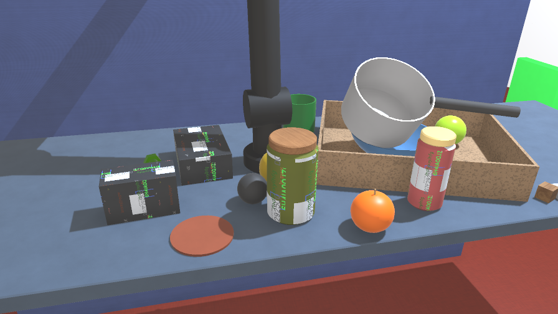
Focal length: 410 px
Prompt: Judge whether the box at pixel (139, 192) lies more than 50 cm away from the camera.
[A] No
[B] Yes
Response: [B] Yes

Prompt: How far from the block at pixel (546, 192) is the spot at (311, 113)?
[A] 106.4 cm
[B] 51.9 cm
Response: [B] 51.9 cm

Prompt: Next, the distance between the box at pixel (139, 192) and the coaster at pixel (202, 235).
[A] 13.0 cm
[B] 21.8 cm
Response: [A] 13.0 cm

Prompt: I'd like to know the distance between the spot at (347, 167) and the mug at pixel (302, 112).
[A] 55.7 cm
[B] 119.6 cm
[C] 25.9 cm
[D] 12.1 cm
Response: [C] 25.9 cm

